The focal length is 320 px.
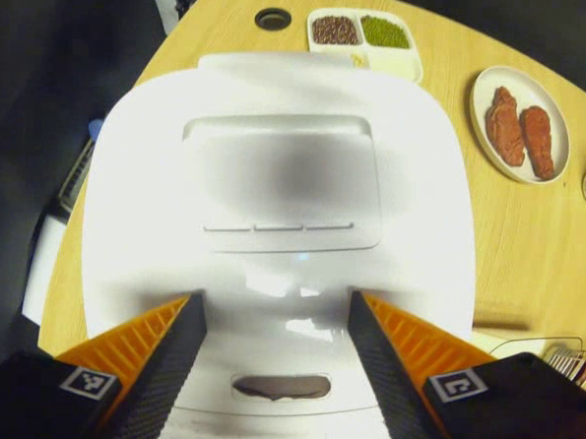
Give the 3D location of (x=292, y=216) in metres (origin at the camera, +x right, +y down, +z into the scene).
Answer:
(0.000, -0.002, 0.157)

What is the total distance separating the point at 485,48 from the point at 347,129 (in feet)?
1.434

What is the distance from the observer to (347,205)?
0.159 m

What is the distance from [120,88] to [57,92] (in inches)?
11.60

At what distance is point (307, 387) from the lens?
0.489ft

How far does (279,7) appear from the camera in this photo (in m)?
0.378

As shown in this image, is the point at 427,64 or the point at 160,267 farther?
the point at 427,64

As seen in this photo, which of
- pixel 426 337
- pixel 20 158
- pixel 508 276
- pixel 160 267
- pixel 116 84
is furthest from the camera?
pixel 116 84

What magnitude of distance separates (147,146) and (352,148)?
0.114 metres

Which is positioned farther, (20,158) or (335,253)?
(20,158)

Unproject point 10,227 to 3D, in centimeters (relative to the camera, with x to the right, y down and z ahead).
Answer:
(-69.7, 5.8, 55.0)

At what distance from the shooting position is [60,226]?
0.714 meters

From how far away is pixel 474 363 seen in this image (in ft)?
0.284

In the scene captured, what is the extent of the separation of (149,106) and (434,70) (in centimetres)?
39.2

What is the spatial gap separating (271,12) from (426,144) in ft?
1.259

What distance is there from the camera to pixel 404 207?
0.528 ft

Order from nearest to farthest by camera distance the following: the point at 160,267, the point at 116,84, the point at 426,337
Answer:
the point at 426,337, the point at 160,267, the point at 116,84

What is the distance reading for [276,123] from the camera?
0.163 m

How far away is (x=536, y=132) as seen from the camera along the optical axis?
0.345 metres

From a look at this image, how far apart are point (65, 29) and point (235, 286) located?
2.405 ft

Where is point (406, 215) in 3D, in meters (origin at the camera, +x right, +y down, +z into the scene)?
(0.060, -0.001, 0.160)

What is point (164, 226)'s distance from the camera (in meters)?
0.153

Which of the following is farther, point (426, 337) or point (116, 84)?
point (116, 84)
